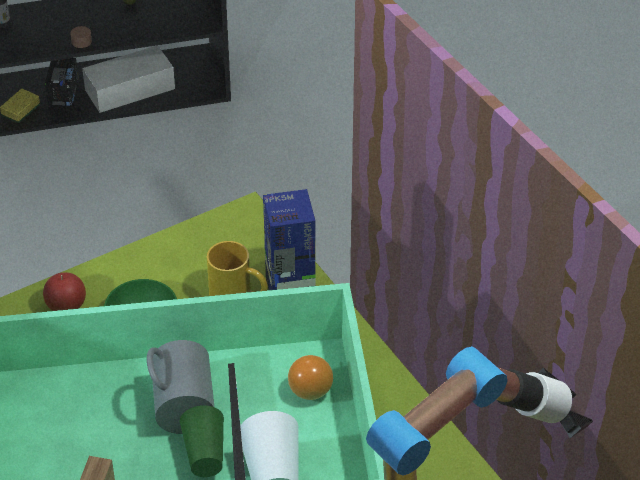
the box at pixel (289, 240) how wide 9 centimetres.
